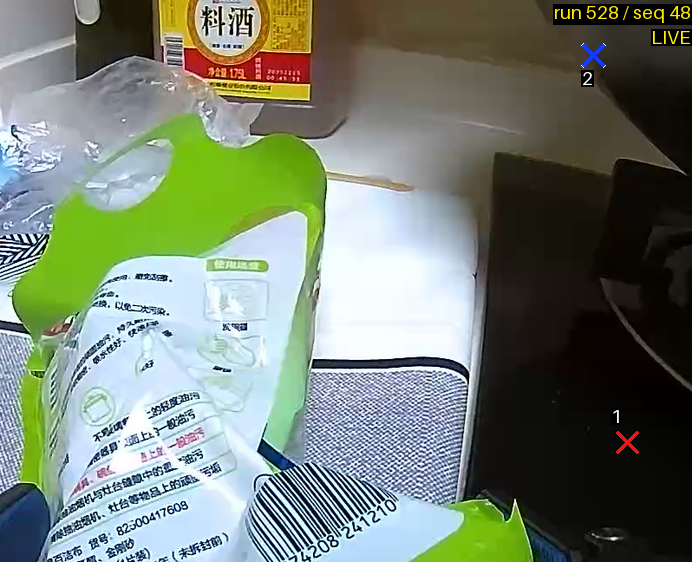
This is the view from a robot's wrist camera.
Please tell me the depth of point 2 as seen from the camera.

8.0 in

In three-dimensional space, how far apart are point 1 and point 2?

5.0 in

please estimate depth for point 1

7.3 in

